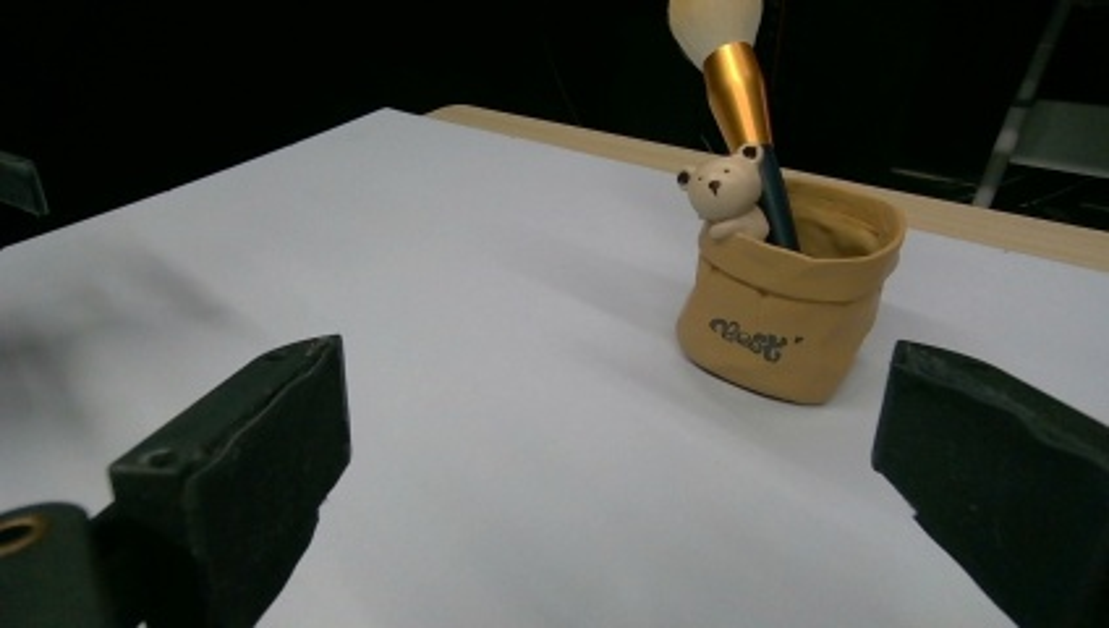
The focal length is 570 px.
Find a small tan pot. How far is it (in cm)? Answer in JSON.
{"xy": [780, 312], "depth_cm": 22.4}
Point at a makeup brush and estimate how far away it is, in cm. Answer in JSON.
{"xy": [715, 45], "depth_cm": 24.6}
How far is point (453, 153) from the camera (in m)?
0.53
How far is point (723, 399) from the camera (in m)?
0.26
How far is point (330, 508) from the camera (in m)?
0.23
